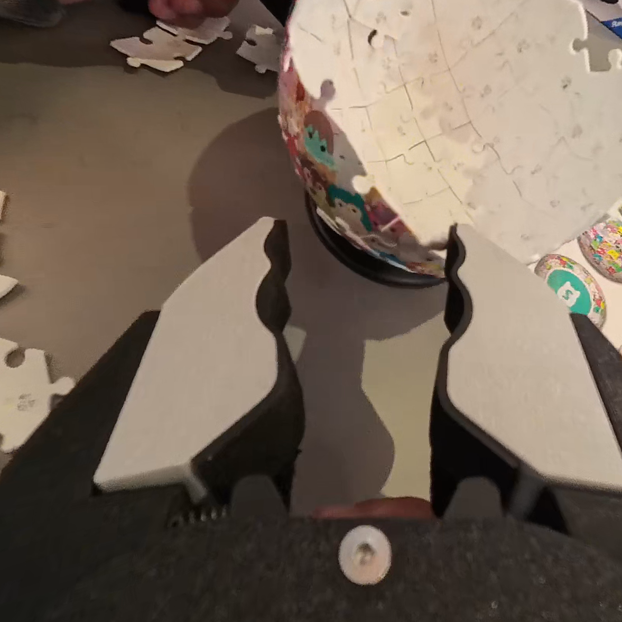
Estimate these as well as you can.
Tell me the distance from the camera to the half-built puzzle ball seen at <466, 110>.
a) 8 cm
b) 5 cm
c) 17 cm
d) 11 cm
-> c) 17 cm
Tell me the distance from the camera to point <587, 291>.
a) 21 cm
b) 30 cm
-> a) 21 cm
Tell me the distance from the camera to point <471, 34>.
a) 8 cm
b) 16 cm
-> b) 16 cm
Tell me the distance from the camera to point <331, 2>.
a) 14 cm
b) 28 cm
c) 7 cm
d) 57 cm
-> a) 14 cm
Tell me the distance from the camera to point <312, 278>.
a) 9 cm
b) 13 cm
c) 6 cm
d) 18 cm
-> d) 18 cm
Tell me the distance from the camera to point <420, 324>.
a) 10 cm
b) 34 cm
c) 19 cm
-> c) 19 cm
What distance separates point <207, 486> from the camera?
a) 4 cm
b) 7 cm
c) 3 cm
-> b) 7 cm
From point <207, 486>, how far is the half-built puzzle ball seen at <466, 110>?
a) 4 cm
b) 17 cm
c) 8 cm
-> b) 17 cm
